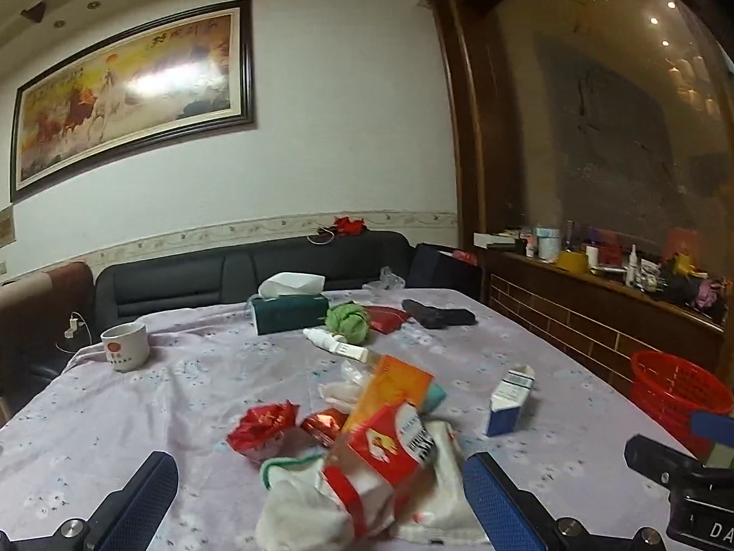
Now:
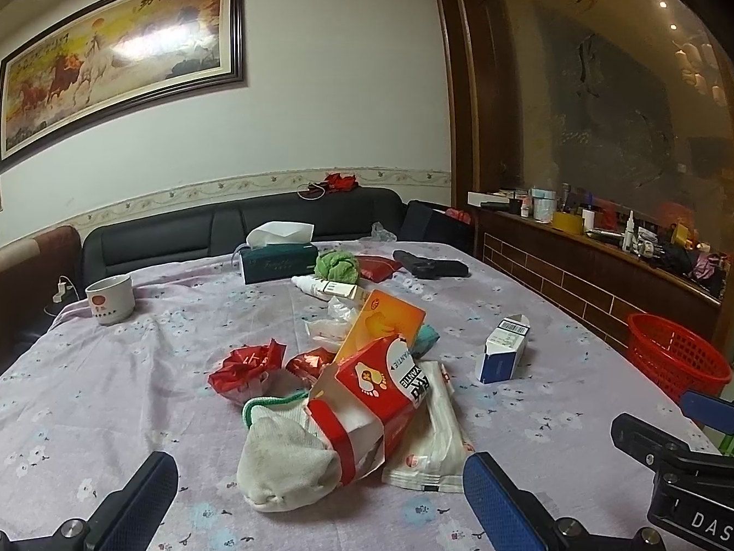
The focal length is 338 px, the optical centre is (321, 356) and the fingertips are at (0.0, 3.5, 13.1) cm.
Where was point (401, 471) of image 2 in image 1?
[408, 526]
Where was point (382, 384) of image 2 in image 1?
[392, 449]
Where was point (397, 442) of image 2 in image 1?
[405, 499]
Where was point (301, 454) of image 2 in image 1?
[317, 516]
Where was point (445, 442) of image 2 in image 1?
[450, 499]
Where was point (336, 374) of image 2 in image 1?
[348, 441]
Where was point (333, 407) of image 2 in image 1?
[345, 471]
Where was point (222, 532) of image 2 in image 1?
out of view
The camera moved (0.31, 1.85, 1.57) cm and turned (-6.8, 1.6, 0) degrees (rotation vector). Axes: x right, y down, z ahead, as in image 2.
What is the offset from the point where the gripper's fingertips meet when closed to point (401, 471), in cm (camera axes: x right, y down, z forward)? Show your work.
Match in image 1: (408, 526)
Lens distortion: too large to triangulate
Depth ≈ 20.8 cm
Right of the camera ≈ 5.2 cm
Down from the camera ≈ 7.5 cm
Offset = (right, down, depth) − fingertips = (5.2, 7.5, 20.8) − (0.0, 3.5, 13.1) = (5.2, 4.0, 7.7) cm
If I closed now, would that point be between the fingertips? no
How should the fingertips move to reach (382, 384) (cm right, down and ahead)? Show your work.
Match in image 1: (392, 449)
Lens distortion: too large to triangulate
Depth ≈ 21.0 cm
Right of the camera = (x − centre x) × depth ÷ focal length = (382 − 321) × 21.0 ÷ 338 = 3.8 cm
Down from the camera = (y − centre y) × depth ÷ focal length = (384 − 356) × 21.0 ÷ 338 = 1.7 cm
Offset = (right, down, depth) − fingertips = (3.8, 1.7, 21.0) − (0.0, 3.5, 13.1) = (3.8, -1.8, 7.9) cm
If I closed now, would that point be between the fingertips? no
